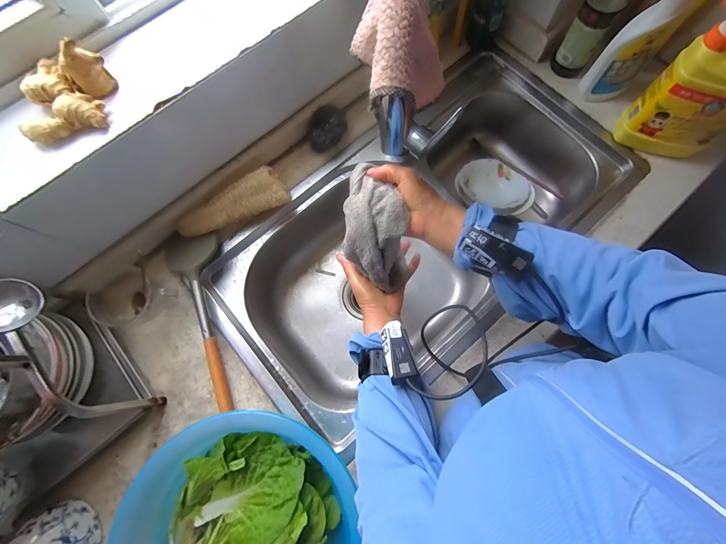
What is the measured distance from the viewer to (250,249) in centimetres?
63.6

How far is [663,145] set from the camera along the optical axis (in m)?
0.578

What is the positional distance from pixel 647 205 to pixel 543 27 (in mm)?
393

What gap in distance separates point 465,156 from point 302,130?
45.0 centimetres

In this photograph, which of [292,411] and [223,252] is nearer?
[292,411]

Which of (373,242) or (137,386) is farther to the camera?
(137,386)

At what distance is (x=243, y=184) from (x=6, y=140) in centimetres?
28.7

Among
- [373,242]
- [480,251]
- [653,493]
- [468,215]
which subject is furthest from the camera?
[373,242]

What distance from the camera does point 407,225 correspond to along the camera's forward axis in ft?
1.294

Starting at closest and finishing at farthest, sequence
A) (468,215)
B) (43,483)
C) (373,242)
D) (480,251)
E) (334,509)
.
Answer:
(480,251), (468,215), (373,242), (334,509), (43,483)

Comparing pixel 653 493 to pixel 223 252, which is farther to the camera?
pixel 223 252

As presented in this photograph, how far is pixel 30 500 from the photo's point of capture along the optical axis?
510 millimetres

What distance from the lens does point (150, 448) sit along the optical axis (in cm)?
55.0

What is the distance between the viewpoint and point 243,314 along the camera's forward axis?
60.4 centimetres

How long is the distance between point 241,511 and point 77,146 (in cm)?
51.1

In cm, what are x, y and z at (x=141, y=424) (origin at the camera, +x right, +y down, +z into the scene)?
(-34.5, 23.7, 55.1)

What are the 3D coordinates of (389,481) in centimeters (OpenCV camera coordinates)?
(2.5, 18.9, 31.3)

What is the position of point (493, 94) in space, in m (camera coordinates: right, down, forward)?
(0.282, -0.384, 0.709)

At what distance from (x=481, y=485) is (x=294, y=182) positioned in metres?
0.557

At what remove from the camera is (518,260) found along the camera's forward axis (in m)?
0.326

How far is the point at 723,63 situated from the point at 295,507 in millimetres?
814

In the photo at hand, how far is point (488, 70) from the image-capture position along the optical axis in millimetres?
699

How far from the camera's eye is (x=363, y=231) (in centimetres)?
40.8
